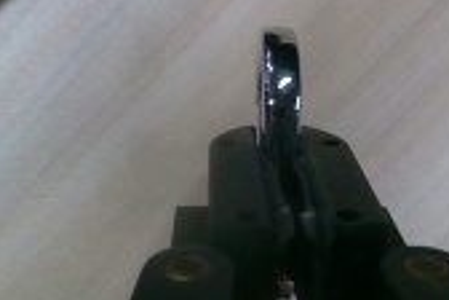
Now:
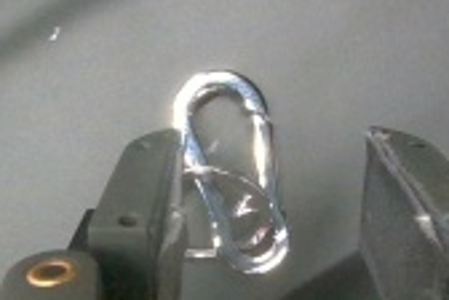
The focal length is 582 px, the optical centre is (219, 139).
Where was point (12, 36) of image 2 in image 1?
out of view
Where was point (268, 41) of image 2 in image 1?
out of view
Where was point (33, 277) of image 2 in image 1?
on the gripper
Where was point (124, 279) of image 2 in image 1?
on the gripper
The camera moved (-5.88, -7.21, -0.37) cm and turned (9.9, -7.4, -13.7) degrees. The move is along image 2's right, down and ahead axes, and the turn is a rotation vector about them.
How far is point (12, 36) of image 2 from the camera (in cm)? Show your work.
In image 1: out of view, so can't triangulate
Depth by eye ≈ 14.4 cm
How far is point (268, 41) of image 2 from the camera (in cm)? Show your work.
In image 1: out of view, so can't triangulate
Depth by eye ≈ 14.5 cm
